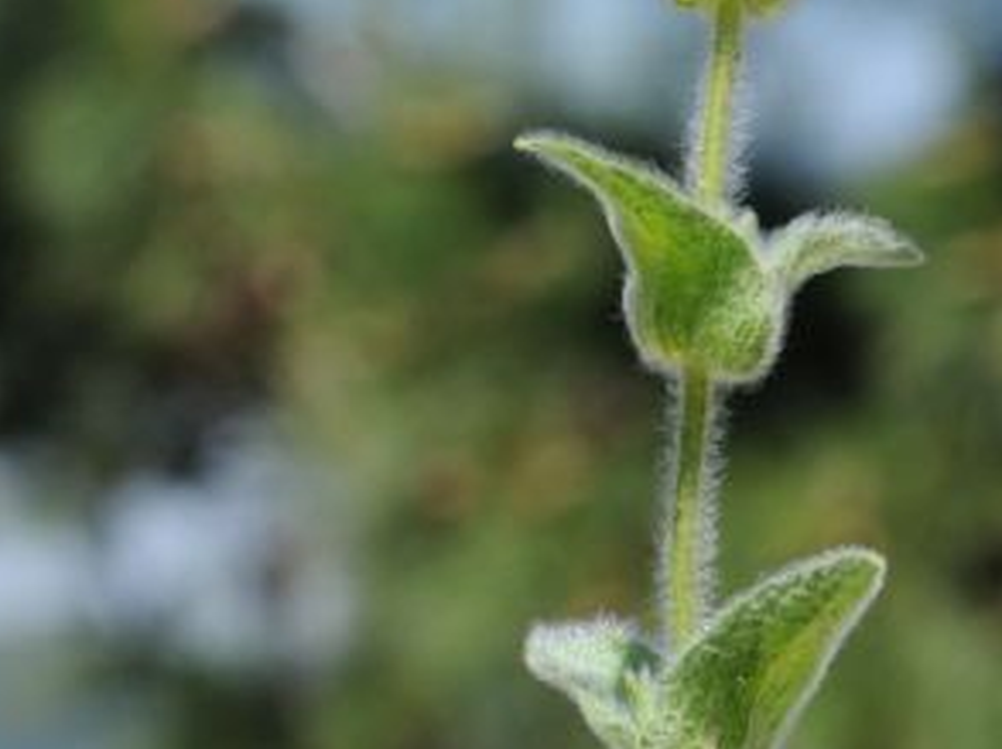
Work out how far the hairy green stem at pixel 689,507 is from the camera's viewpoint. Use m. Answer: About 0.283 meters.
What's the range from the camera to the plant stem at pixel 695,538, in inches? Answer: About 11.2 inches.
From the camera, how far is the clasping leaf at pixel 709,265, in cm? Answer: About 29.8 centimeters.
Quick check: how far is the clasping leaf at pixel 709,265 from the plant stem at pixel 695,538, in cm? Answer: About 2.2 centimeters.
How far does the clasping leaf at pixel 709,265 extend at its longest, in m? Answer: About 0.026 meters.
